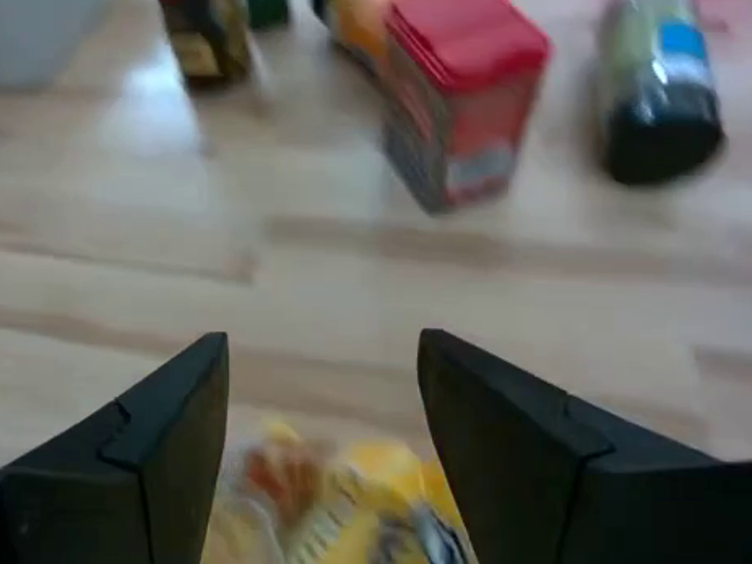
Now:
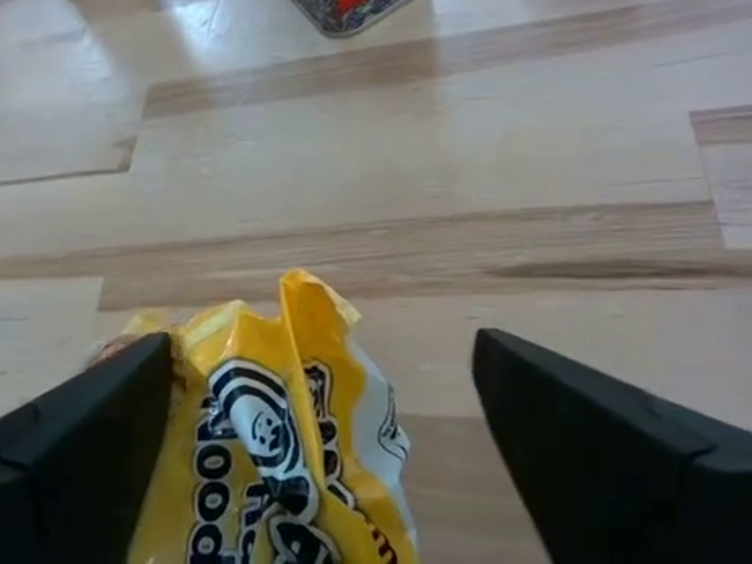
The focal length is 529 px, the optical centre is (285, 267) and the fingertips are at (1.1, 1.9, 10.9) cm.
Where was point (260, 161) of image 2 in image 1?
[363, 304]
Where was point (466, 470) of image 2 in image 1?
out of view
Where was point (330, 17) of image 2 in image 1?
[431, 196]
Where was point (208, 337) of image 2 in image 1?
[400, 476]
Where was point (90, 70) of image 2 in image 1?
[216, 186]
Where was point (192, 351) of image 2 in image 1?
[383, 482]
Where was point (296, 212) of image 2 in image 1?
[391, 354]
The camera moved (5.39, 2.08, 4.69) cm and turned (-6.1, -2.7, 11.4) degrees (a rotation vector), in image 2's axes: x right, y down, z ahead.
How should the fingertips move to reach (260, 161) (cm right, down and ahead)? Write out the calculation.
In image 1: (363, 304)
Lens distortion: small
Without the rotation = (363, 304) rotated by (6.1, 2.7, -11.4) degrees = (389, 229)
Parallax in x = 389 − 260 = 129 px
Pixels from centre = 389 − 285 = 104 px
Depth = (focal length × move right − pixels from centre × move ahead) / parallax = (529 × 5.39 − 104 × 4.69) / 129 = (2851.31 − 487.76) / 129 = 2363.55 / 129 = 18.3 cm
Right of the camera = (x − centre x) × depth / focal length = (260 − 285) × 18.3 / 529 = -0.9 cm
Down from the camera = (y − centre y) × depth / focal length = (161 − 267) × 18.3 / 529 = -3.7 cm
From the fingertips = (right, down, depth) − fingertips = (-0.9, -3.7, 18.3) − (1.1, 1.9, 10.9) = (-2.0, -5.6, 7.4) cm
If I closed now, would that point be between the fingertips? no
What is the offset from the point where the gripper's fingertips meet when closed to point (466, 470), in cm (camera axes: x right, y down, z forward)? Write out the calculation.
In image 1: out of view, so can't triangulate
Depth by eye ≈ 13.0 cm
Right of the camera = (x − centre x) × depth / focal length = (466 − 285) × 13.0 / 529 = 4.4 cm
Down from the camera = (y − centre y) × depth / focal length = (470 − 267) × 13.0 / 529 = 5.0 cm
From the fingertips = (right, down, depth) − fingertips = (4.4, 5.0, 13.0) − (1.1, 1.9, 10.9) = (3.3, 3.1, 2.1) cm
If I closed now, would that point be between the fingertips? no
